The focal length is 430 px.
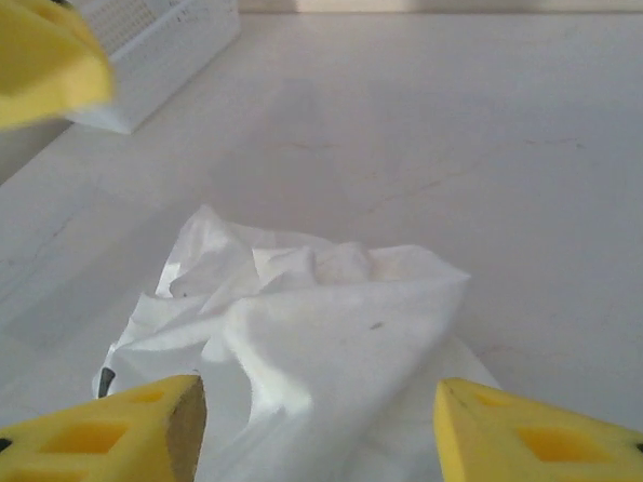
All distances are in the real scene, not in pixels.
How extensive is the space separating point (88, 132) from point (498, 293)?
0.62m

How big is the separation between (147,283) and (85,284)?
0.253 ft

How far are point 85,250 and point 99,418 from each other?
45.3 centimetres

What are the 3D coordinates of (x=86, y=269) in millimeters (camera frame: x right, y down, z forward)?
(-249, 30, 443)

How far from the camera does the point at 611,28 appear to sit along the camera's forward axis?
0.46m

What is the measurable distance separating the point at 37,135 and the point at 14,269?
307mm

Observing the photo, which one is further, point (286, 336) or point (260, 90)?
point (260, 90)

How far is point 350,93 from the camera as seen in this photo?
0.52 m

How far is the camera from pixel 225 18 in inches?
25.69

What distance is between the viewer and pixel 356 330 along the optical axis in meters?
0.19

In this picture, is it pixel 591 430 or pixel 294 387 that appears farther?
pixel 294 387

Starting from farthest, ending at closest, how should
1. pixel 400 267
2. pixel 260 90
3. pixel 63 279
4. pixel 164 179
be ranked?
pixel 260 90 → pixel 164 179 → pixel 63 279 → pixel 400 267

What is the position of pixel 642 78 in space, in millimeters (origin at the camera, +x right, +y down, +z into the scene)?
(305, -154, 407)

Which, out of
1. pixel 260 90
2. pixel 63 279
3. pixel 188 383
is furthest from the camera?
pixel 260 90

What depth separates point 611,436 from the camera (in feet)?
0.22

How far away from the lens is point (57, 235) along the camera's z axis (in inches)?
19.51

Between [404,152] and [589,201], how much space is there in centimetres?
16.7

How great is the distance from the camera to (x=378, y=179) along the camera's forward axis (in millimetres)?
414

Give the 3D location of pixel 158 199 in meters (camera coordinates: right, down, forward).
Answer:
(-0.188, -0.048, 0.486)

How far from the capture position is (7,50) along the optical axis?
143 mm

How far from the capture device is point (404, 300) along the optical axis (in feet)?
0.64

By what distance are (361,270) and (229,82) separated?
1.599 ft

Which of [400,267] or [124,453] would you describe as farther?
[400,267]
